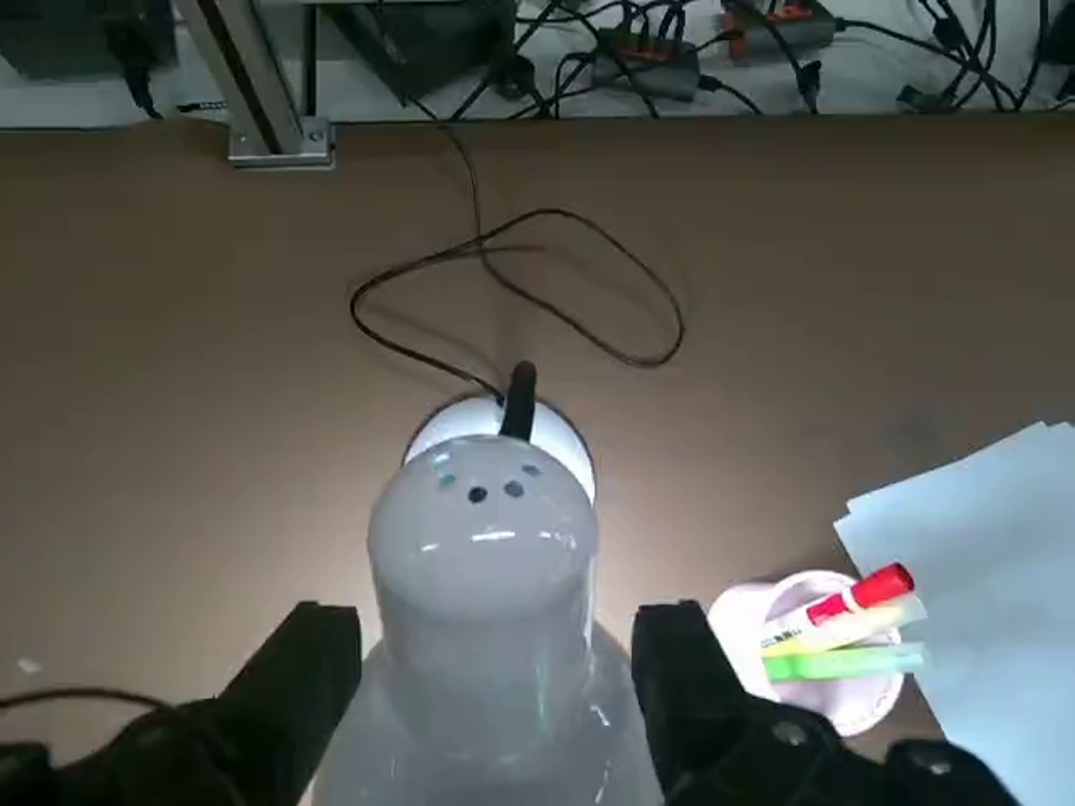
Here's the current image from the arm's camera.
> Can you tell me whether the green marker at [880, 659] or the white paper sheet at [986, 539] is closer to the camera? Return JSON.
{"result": "green marker"}
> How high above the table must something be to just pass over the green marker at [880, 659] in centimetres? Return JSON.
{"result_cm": 11.2}
